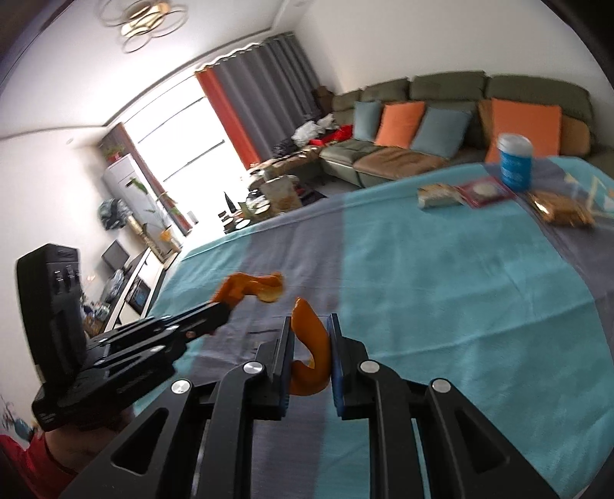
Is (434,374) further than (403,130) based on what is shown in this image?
No

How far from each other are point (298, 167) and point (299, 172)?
0.060m

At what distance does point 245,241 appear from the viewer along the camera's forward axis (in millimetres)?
413

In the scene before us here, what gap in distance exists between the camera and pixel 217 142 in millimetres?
3457

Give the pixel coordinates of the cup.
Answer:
[514, 162]

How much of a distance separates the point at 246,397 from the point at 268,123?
154.47 inches

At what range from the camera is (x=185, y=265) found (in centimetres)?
46.2

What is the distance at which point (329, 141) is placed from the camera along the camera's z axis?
2.343 m

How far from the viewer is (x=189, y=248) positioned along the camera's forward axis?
302.8 cm

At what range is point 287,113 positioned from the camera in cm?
317.2

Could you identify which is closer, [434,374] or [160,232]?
[434,374]

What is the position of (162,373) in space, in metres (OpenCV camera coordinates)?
(-0.074, 0.054, 0.094)

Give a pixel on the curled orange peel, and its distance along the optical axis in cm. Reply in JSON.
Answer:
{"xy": [312, 344], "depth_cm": 9.5}

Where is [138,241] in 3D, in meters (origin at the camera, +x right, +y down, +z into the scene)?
(-2.521, -0.380, 2.822)

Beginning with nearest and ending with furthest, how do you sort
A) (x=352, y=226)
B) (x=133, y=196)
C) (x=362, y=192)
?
(x=352, y=226) < (x=362, y=192) < (x=133, y=196)

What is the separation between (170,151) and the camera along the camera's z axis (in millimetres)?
3248

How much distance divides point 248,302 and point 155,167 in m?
4.342

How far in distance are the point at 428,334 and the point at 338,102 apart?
316.6 cm

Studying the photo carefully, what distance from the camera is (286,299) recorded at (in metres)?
0.267
